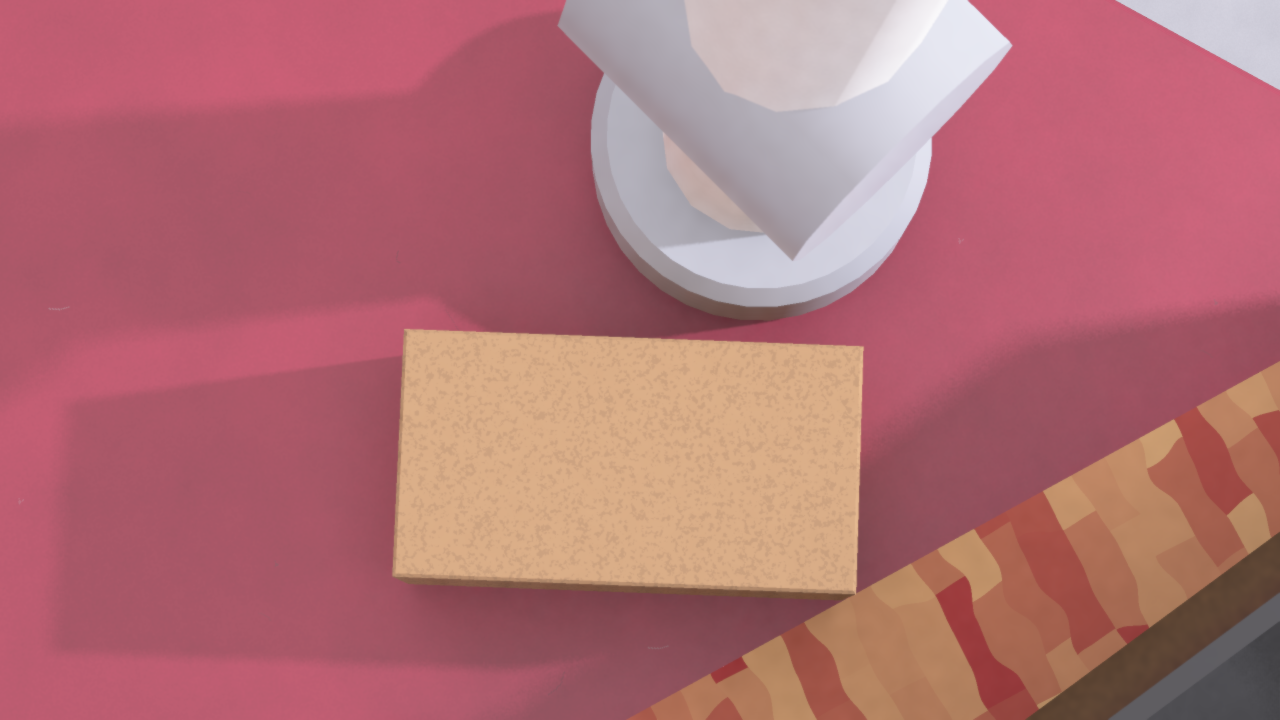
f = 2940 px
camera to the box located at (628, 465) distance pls 0.696 meters
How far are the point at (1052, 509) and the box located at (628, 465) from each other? 0.119 meters
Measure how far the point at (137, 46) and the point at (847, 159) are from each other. 0.250 meters
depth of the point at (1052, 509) 0.746 meters
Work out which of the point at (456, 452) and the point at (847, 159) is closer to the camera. the point at (847, 159)
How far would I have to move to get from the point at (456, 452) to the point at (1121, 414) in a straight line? 0.175 meters
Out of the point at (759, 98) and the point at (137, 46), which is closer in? the point at (759, 98)
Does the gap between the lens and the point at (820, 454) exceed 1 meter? no
